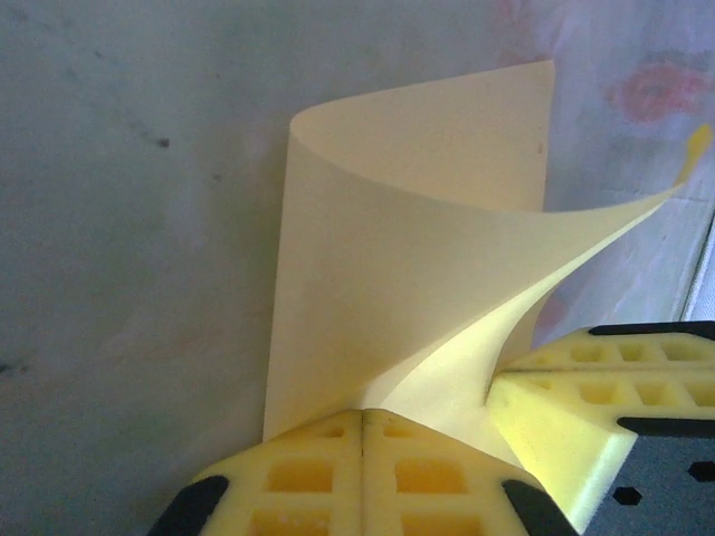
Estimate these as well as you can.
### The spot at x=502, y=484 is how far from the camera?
0.063 m

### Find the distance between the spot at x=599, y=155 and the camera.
0.148 m

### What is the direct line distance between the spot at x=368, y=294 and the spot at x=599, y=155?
0.111 m

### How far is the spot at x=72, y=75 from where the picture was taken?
0.045 m

